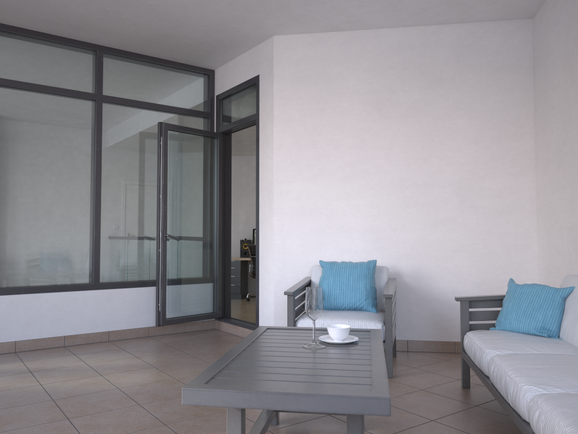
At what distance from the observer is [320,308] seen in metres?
2.40

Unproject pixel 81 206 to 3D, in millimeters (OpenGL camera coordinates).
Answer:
(-1992, 100, -4806)

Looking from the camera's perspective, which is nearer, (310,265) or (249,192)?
(310,265)

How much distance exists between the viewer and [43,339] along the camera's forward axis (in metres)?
4.51

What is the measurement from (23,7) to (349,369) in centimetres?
399

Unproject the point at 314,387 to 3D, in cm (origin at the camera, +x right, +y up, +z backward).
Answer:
(9, -60, -176)

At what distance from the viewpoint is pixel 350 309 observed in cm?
400

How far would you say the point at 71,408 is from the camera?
293 cm

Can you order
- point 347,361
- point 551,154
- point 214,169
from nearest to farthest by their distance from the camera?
point 347,361
point 551,154
point 214,169

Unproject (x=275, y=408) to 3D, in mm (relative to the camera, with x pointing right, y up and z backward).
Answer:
(-46, -643, -1680)

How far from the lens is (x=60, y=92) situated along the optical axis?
4703 millimetres

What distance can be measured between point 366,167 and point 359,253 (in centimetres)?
78

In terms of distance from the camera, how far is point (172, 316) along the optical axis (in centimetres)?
502

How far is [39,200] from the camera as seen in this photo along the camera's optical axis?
4591mm

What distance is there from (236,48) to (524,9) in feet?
8.66

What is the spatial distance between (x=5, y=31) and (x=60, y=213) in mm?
1685

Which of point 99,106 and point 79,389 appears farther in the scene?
point 99,106

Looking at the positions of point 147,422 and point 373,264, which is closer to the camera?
point 147,422

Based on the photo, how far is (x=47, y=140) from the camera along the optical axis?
4648 millimetres

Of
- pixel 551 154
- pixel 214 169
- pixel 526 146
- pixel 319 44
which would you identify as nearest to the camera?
pixel 551 154

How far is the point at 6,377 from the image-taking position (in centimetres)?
359

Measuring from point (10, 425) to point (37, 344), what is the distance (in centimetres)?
197

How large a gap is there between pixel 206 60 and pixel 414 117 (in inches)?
91.5
